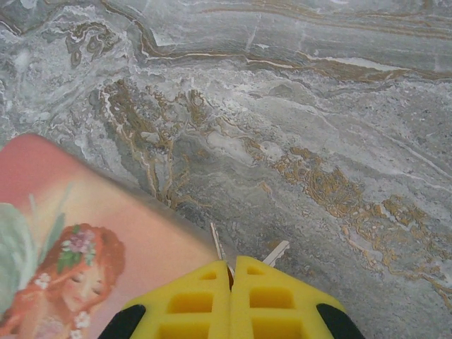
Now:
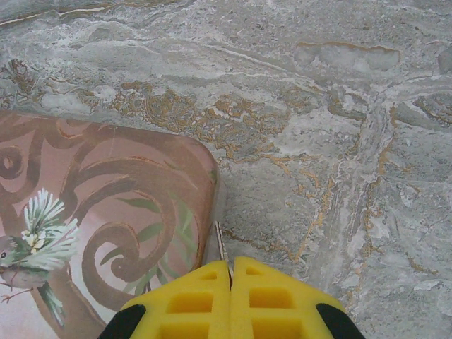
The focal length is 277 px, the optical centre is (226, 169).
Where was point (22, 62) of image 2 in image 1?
[200, 94]
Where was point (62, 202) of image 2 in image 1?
hidden
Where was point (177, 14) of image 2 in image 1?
[365, 95]
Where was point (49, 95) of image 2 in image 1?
[217, 134]
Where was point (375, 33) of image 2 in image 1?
out of view
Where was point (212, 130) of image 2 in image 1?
[374, 228]
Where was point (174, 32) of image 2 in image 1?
[357, 112]
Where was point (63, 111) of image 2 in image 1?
[226, 154]
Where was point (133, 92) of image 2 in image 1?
[300, 159]
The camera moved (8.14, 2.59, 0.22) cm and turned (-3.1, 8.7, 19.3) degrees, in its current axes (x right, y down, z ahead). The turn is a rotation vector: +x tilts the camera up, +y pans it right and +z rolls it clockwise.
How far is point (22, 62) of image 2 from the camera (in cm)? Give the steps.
Same point in image 1: (200, 94)
Lens distortion: small
Without the rotation = (200, 94) rotated by (3.1, -8.7, -19.3) degrees = (129, 96)
Shift in x = 129 − 22 = 107 px
Pixels from centre = 129 − 226 = -97 px
Depth = (focal length × move right − pixels from centre × move ahead) ÷ shift = (277 × 8.14 − (-97) × 0.22) ÷ 107 = (2254.78 − (-21.34)) ÷ 107 = 2276.12 ÷ 107 = 21.3 cm
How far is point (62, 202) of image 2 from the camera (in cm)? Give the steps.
Same point in image 1: hidden, so can't triangulate
Depth by eye ≈ 11.7 cm
